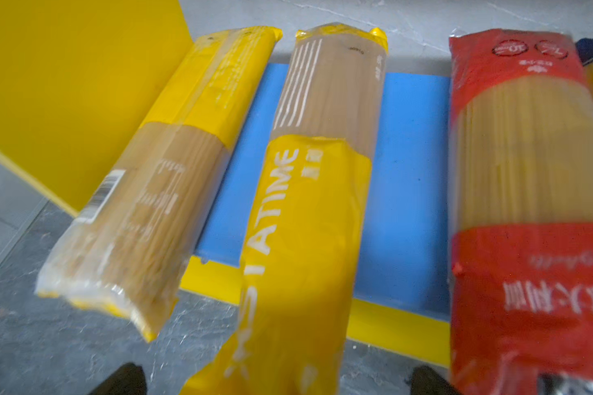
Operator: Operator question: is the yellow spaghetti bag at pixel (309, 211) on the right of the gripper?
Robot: Yes.
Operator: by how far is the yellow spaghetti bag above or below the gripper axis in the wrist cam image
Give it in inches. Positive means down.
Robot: -1.1
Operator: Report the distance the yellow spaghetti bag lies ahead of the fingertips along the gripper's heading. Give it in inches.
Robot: 2.6
